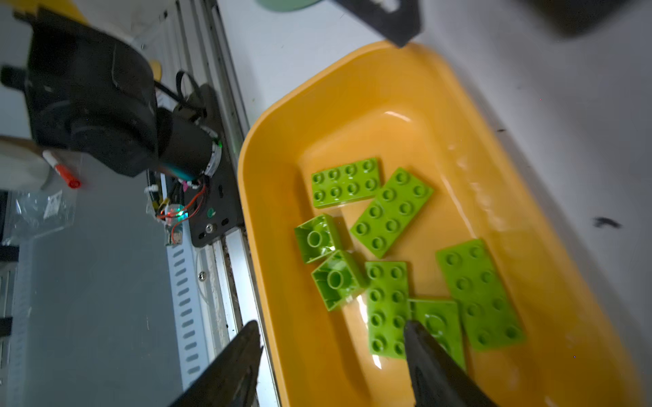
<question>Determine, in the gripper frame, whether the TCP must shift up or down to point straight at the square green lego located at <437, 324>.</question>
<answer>down</answer>
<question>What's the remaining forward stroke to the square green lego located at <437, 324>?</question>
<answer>0.044 m</answer>
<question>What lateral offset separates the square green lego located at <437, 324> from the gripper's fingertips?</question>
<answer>0.076 m right</answer>
